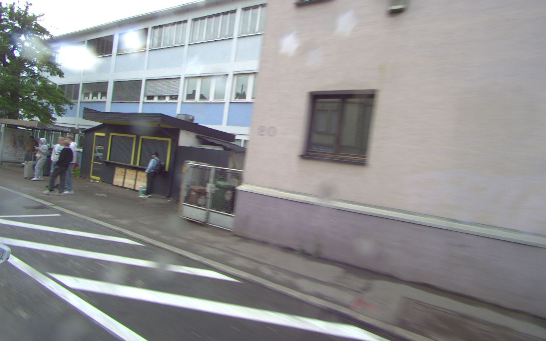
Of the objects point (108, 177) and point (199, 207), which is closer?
point (199, 207)

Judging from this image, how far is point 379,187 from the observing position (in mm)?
5104

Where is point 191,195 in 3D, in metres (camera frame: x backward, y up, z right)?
(-7.69, -0.47, -2.27)

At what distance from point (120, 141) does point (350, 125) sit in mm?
10061

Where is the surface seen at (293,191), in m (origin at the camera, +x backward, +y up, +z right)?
(-5.98, -0.28, 0.40)

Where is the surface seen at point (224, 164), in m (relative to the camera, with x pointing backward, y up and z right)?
(-9.60, 0.43, -1.69)

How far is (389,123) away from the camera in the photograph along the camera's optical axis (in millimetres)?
5075

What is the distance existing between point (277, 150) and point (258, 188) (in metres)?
0.94

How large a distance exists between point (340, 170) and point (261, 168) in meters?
1.84

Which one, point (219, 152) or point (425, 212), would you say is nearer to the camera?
point (425, 212)

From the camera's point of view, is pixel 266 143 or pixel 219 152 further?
pixel 219 152

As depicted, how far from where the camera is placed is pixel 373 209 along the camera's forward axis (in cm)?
513

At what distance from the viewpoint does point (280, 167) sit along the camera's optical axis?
616 cm

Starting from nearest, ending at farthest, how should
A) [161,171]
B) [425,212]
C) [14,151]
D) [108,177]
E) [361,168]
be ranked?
[425,212] → [361,168] → [161,171] → [108,177] → [14,151]

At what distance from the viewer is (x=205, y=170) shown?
746 centimetres

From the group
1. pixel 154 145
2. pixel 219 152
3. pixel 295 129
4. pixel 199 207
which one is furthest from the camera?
pixel 154 145

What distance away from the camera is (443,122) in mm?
4668

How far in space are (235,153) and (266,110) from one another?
5097mm

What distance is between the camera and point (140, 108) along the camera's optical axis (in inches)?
729

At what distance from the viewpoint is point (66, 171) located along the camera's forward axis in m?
8.93

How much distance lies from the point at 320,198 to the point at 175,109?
13853 millimetres

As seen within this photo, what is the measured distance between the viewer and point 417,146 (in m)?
4.85

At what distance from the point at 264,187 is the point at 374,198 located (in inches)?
93.8
